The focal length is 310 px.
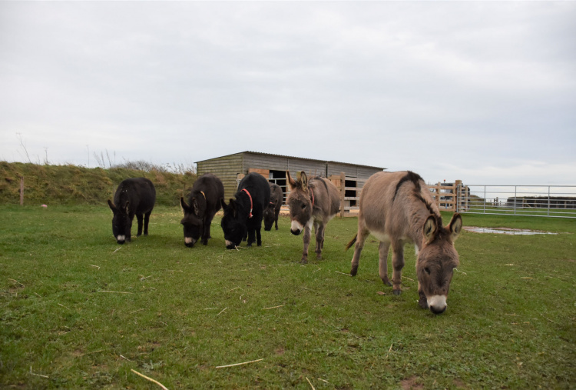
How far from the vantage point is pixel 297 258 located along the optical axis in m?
7.29

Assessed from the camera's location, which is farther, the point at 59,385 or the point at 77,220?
the point at 77,220

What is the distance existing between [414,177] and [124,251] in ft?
21.0

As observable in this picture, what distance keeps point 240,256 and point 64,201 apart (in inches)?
687

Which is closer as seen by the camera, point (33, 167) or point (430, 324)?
point (430, 324)

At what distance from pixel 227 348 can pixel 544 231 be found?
1531 cm

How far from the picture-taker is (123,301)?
4.11 m

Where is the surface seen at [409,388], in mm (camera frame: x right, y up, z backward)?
(955, -1512, -2467)

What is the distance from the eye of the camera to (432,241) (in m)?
3.73

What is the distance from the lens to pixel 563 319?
3.83m

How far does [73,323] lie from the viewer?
11.1 ft

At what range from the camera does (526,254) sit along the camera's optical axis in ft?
26.9

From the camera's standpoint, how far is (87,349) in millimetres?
2883

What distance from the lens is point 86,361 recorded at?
268 cm

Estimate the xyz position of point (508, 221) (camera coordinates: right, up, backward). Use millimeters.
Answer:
(12671, -1499, -18047)

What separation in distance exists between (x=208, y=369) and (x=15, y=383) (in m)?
1.38

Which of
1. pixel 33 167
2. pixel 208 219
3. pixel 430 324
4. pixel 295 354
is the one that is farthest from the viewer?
pixel 33 167

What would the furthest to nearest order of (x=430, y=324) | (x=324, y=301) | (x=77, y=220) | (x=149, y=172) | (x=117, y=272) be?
(x=149, y=172) > (x=77, y=220) > (x=117, y=272) > (x=324, y=301) > (x=430, y=324)

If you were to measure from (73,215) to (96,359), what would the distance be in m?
14.9

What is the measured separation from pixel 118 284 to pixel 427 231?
4489 millimetres

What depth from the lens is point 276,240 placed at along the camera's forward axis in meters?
9.85

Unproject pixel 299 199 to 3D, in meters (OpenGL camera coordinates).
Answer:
(0.24, -0.10, -6.76)

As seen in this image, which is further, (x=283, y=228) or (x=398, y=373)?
(x=283, y=228)
